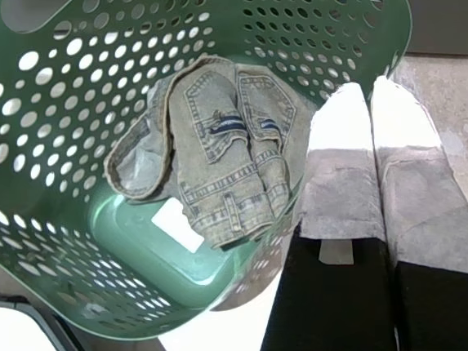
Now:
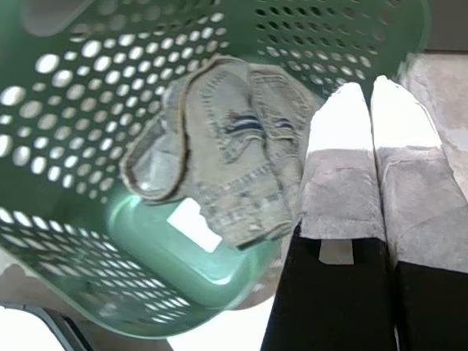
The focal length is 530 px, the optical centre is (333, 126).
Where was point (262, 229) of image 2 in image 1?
[245, 230]
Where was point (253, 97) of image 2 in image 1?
[239, 97]
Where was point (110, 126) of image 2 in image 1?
[93, 124]
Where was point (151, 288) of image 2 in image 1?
[132, 288]
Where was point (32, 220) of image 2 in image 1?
[11, 219]
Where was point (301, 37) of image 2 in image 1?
[288, 38]
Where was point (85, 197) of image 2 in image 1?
[67, 195]
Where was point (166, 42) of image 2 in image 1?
[151, 41]
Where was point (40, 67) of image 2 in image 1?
[21, 64]
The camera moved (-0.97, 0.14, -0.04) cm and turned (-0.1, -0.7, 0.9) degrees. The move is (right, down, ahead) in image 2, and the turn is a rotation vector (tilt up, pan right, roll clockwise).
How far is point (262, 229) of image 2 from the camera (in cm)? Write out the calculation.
Same point in image 1: (245, 230)
Lens distortion: small
Without the rotation = (245, 230) rotated by (0.1, 0.7, -0.9) degrees = (253, 230)
Shift in x = 253 - 262 = -9 px, too small to triangulate
Estimated depth ≈ 59.5 cm
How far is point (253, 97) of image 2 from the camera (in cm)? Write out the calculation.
Same point in image 1: (239, 97)
Lens distortion: small
Without the rotation = (239, 97) rotated by (0.1, 0.7, -0.9) degrees = (245, 98)
Shift in x = 245 - 253 = -8 px, too small to triangulate
Estimated depth ≈ 66.0 cm
